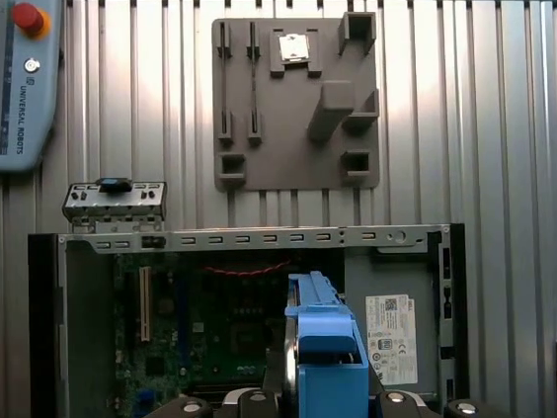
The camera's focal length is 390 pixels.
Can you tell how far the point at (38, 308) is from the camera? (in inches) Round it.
The point at (38, 308) sits about 12 inches away.

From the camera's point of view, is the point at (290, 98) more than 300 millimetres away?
yep

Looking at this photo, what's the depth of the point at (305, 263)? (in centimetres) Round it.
It's 46 centimetres away.

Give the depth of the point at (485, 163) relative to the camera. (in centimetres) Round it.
It's about 51 centimetres away.

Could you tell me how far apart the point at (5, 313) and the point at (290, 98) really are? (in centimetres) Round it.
Roughly 44 centimetres.

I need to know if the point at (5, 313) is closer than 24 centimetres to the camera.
nope

